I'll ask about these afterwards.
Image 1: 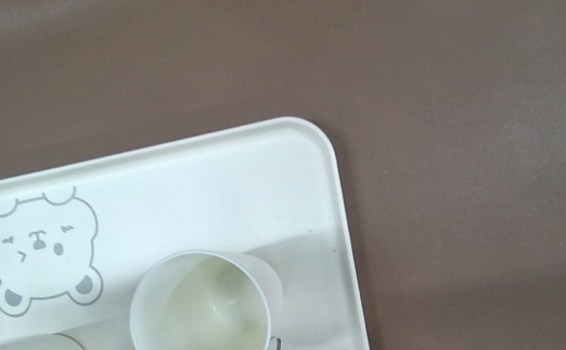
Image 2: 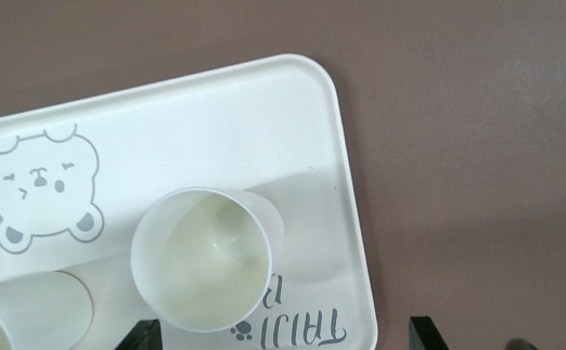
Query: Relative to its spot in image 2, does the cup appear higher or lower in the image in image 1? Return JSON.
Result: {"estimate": "lower"}
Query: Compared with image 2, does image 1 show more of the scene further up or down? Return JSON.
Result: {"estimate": "up"}
